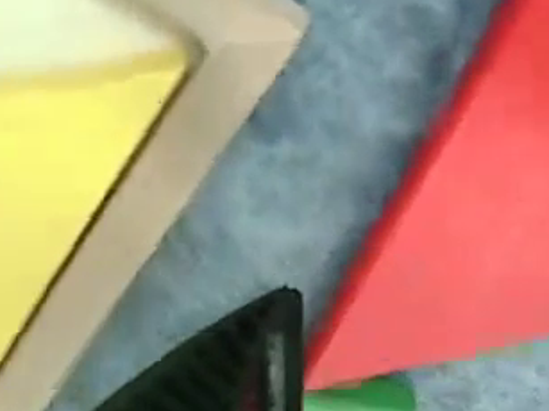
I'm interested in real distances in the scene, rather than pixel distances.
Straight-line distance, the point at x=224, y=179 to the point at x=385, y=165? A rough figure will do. It's about 3 centimeters.
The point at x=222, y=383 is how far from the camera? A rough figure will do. Roughly 10 centimeters.
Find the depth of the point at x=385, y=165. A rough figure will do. About 13 centimeters.
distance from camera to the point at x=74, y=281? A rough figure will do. Depth: 14 centimeters.
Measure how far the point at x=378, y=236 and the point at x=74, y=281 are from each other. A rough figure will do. Roughly 5 centimeters.
